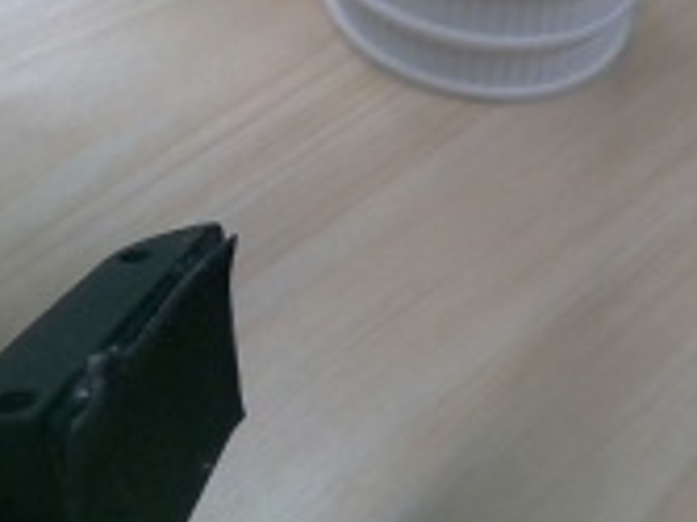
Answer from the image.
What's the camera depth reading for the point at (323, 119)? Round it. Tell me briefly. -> 20 centimetres or so.
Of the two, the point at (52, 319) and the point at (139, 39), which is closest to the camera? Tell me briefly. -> The point at (52, 319), I think.
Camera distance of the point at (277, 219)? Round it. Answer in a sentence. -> Its depth is about 19 centimetres.
